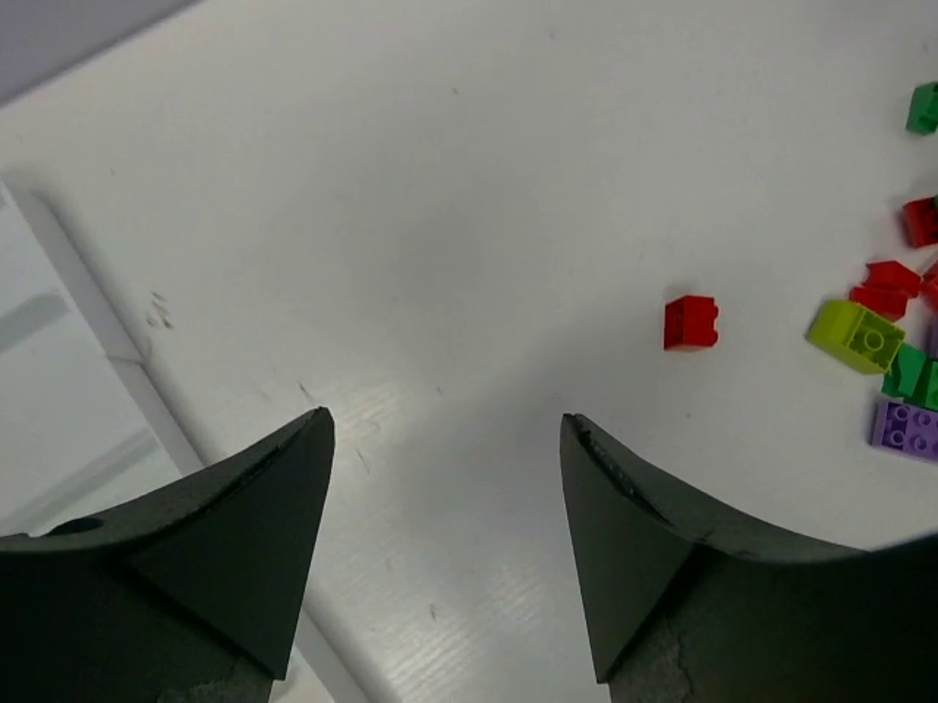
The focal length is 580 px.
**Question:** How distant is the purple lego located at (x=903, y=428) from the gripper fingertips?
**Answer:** Around 36.2cm

